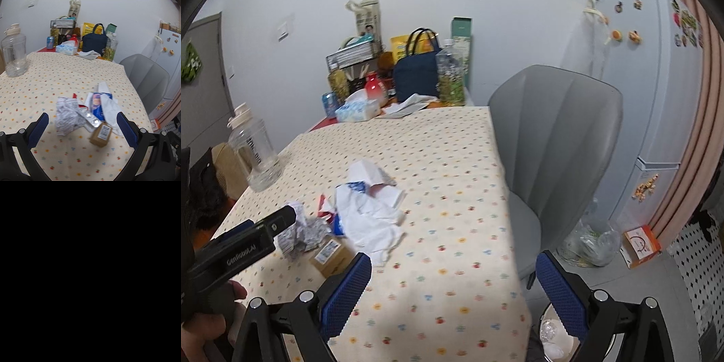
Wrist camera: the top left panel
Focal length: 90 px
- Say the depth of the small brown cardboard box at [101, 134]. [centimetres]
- Estimated at 15.6 centimetres.
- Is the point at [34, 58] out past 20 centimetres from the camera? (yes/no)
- yes
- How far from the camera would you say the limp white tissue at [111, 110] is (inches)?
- Maybe 8.0 inches.
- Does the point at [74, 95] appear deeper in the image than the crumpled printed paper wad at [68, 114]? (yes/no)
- yes
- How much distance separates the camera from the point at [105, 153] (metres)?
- About 0.149 metres from the camera.
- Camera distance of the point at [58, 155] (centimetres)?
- 12.3 centimetres from the camera.
